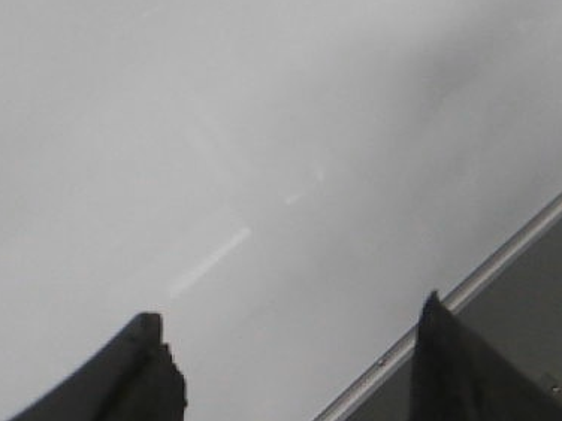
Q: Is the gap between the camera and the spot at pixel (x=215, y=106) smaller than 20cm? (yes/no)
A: No
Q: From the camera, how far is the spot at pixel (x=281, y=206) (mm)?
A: The depth is 375mm.
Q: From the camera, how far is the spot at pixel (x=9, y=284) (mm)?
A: That's 315mm.
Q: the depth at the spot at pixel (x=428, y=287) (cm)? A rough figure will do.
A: It's about 45cm away.
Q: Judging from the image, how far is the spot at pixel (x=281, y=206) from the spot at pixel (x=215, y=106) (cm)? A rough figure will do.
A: 7cm
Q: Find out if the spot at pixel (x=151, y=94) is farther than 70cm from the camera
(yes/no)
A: No
